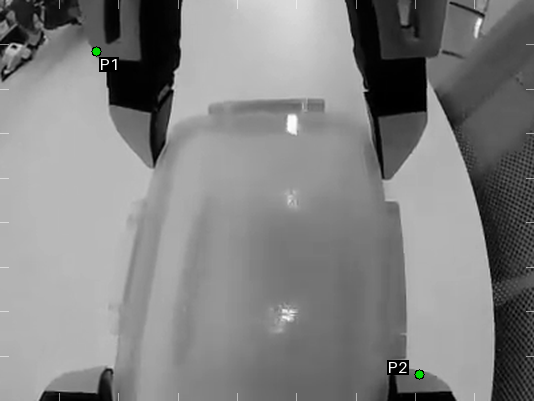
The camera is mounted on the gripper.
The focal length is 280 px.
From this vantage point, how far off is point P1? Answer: around 81 millimeters
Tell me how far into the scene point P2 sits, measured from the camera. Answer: around 80 millimeters
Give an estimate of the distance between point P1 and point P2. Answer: around 172 millimeters
